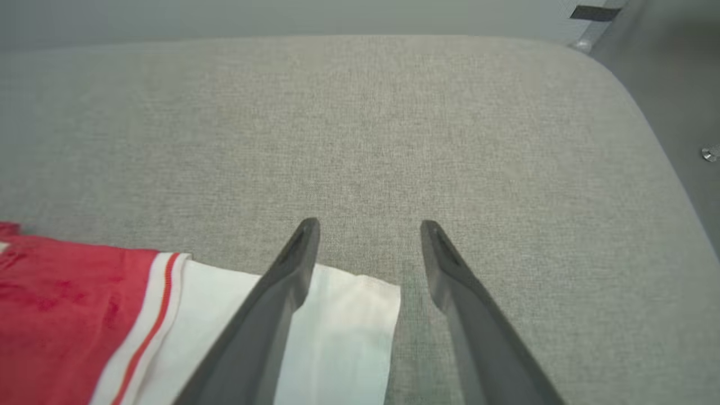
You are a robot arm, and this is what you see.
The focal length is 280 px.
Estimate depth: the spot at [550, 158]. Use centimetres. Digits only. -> 18.4
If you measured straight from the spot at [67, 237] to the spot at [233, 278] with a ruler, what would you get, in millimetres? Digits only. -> 105
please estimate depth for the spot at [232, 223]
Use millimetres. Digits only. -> 157
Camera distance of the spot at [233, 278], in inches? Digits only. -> 5.7
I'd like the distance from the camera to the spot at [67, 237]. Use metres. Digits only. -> 0.152
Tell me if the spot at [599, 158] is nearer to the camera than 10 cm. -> No
